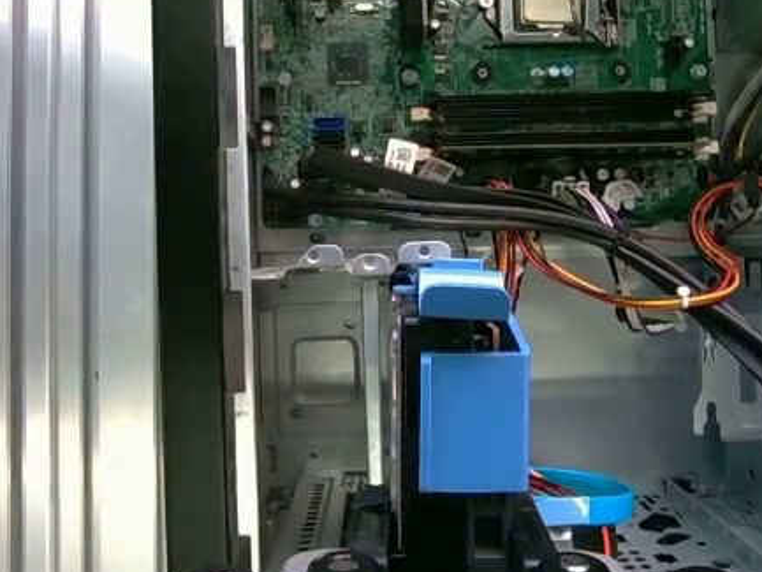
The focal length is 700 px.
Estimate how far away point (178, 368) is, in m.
0.208
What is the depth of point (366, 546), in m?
0.121
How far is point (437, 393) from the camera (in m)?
0.122
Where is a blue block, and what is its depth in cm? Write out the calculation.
Location: (474, 437)
Opposite edges: (473, 493), (476, 353)
Size in the image = sqrt((476 - 473)^2 + (493 - 353)^2) = 140 px
True size ≈ 2.5 cm
Depth = focal length * true size / size in the image = 700 * 2.5 / 140 = 12.5 cm
